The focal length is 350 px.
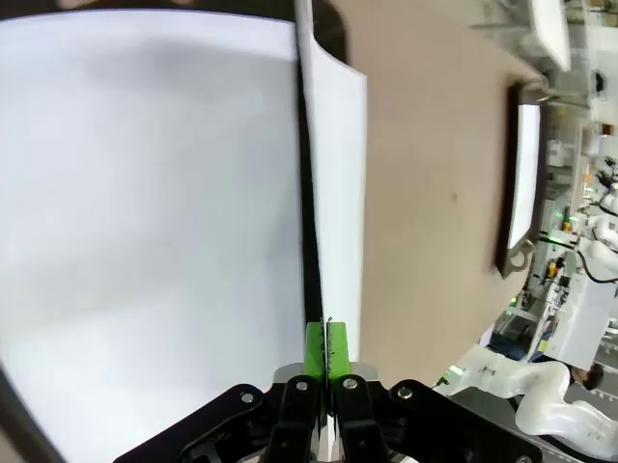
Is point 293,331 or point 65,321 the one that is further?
point 293,331

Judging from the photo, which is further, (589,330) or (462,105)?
(589,330)

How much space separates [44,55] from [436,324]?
0.565 m

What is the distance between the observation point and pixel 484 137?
477 mm

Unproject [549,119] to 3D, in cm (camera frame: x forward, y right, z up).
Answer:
(65.4, 56.2, 30.6)

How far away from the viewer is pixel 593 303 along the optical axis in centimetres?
181.3

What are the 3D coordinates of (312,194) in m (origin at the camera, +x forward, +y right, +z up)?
(0.271, -0.001, 0.042)

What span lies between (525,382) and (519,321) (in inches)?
85.99

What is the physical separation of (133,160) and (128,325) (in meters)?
0.103

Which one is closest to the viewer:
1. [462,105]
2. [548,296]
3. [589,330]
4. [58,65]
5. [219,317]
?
[58,65]

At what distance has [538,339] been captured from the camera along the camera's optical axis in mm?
2122

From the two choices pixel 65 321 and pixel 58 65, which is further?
pixel 65 321

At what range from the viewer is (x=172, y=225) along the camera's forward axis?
0.202 metres

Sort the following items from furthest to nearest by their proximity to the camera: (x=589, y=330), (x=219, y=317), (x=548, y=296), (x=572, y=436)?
(x=548, y=296), (x=589, y=330), (x=572, y=436), (x=219, y=317)

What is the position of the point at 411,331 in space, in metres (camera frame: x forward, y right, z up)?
(0.462, 0.137, -0.116)

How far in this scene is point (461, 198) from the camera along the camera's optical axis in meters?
0.462

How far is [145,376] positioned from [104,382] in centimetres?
3.0

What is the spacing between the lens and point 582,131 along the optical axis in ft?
5.152

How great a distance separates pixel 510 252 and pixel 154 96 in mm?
744

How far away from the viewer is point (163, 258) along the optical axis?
0.204 meters

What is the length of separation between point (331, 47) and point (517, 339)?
3050mm

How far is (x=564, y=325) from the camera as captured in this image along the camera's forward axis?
195.7 cm

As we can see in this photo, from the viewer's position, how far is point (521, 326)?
8.451 feet
